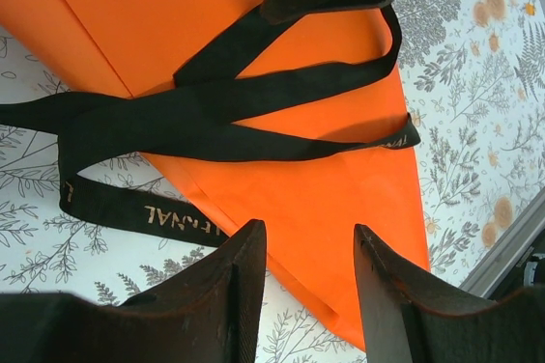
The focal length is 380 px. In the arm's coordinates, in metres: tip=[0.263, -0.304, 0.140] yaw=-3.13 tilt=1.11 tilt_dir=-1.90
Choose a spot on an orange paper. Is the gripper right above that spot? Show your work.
Orange paper: pixel (319, 192)
Spot straight below the gripper: (205, 231)
Error right in the image ≈ 0.065 m
Error up in the image ≈ 0.027 m
Image right, in the arm's axes = (cos(yaw), sin(yaw)) = (cos(-3.13), sin(-3.13)) = (-1.000, -0.012)
Image up, in the arm's axes = (-sin(yaw), cos(yaw)) = (0.012, -1.000)
Move = error right · image right + error up · image up = 0.065 · (-1.000, -0.012) + 0.027 · (0.012, -1.000) = (-0.065, -0.028) m
New position = tip + move = (0.263, -0.304) + (-0.065, -0.028) = (0.198, -0.332) m
Length of the move = √((-0.065)² + (-0.028)²) = 0.071 m
Lined up (within 0.02 m)? 0.071 ≥ 0.02, so no
